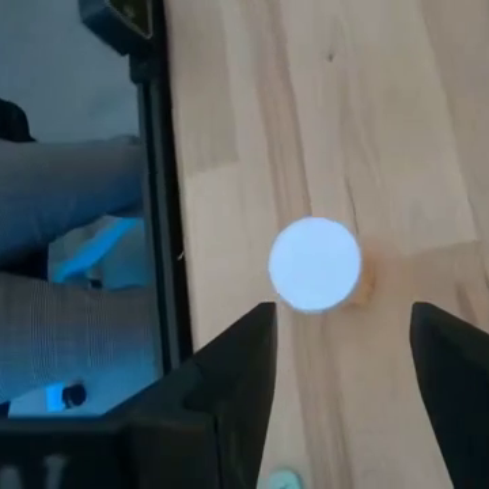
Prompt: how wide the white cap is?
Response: 4.7 centimeters

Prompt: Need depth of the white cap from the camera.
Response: 21.1 centimeters

